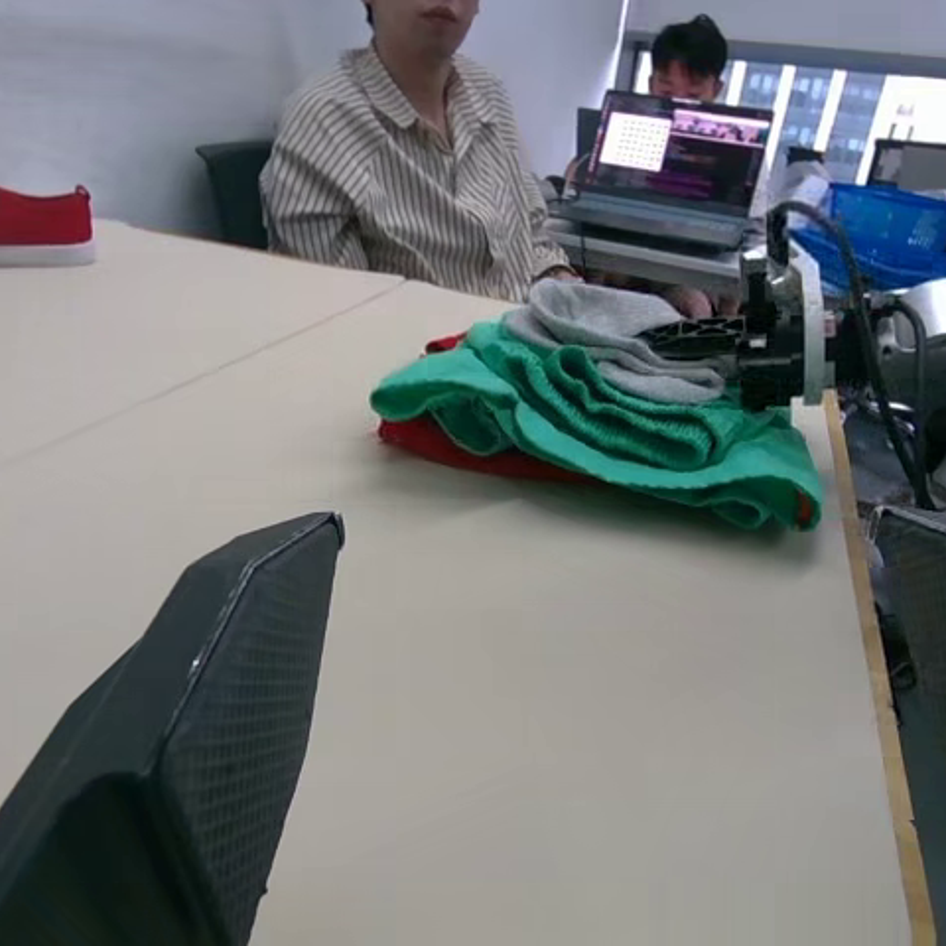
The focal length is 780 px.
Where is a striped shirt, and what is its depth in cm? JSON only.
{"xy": [367, 188], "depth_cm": 98.6}
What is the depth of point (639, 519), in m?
0.38
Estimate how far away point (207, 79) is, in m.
0.85
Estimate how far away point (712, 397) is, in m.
0.42
